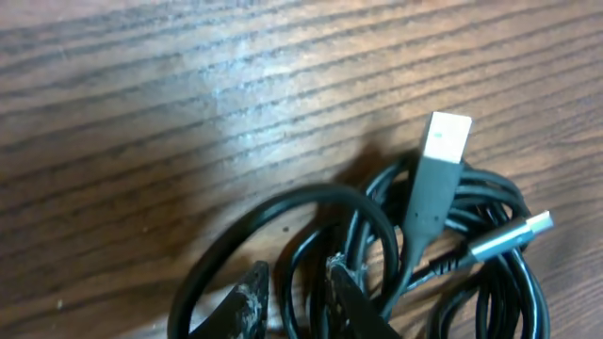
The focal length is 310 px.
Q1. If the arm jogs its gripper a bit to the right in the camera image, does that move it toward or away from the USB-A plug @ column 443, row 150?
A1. toward

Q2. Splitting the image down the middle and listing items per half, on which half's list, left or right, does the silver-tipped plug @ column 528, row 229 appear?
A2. right

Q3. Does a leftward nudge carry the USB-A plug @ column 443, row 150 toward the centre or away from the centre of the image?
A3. toward the centre

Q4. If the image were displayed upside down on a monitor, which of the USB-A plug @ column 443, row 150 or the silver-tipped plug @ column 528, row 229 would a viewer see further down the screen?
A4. the USB-A plug

